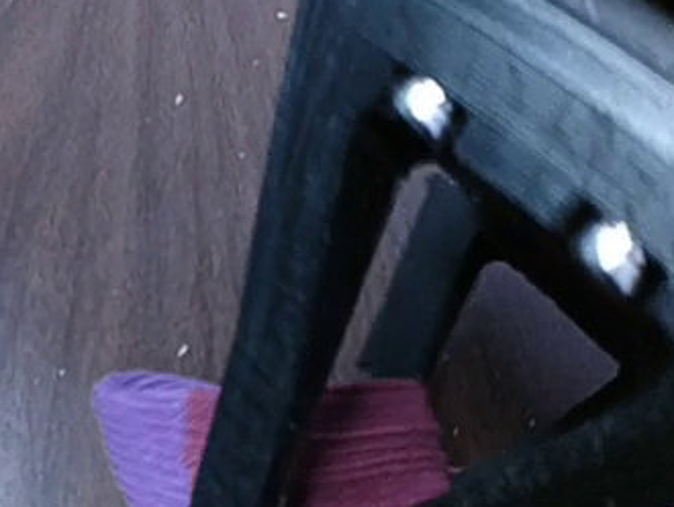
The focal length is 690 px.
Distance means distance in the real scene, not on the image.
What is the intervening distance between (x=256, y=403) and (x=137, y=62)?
127 millimetres

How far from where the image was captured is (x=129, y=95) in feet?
0.543

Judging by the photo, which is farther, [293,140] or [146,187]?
[146,187]

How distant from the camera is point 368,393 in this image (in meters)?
0.103

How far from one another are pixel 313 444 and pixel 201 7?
0.143 m

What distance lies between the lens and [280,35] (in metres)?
0.191

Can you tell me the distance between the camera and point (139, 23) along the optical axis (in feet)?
0.600

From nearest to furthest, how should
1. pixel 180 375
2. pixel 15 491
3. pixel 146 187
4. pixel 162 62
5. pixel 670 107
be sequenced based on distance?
pixel 670 107 < pixel 15 491 < pixel 180 375 < pixel 146 187 < pixel 162 62

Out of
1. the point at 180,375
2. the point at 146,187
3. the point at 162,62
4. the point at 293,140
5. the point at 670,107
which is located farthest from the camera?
the point at 162,62

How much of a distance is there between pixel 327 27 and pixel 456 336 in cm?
9.4

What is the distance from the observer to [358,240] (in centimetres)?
7.0

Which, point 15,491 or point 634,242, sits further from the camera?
point 15,491

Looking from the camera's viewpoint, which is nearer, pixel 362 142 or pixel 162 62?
pixel 362 142

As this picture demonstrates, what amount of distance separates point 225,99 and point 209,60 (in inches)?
0.62

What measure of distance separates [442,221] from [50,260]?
0.079m

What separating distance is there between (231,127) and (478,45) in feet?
0.390

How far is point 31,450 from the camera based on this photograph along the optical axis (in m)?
0.112

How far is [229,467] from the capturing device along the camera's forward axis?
0.077 meters

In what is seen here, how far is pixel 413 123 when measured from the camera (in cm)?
6.3

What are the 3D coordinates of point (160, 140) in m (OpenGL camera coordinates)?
(-0.041, 0.027, -0.159)

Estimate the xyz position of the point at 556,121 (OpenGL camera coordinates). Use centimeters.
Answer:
(1.7, 1.0, -5.2)

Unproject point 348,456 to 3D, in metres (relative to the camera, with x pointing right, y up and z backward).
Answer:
(0.002, -0.029, -0.096)

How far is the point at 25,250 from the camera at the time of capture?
0.135 meters
